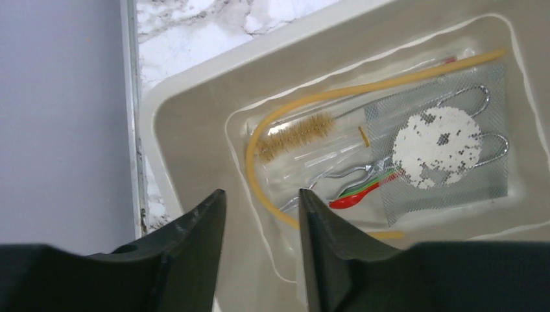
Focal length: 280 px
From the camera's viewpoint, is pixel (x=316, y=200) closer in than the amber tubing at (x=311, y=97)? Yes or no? yes
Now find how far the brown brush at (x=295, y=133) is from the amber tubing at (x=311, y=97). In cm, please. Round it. About 4 centimeters.
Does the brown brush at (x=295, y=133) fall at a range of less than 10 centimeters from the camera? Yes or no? no
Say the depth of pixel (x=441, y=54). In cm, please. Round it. That's 26 centimeters.
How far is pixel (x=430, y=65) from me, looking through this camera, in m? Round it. Depth: 0.27 meters.
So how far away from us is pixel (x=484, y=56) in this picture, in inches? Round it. I'd estimate 10 inches.
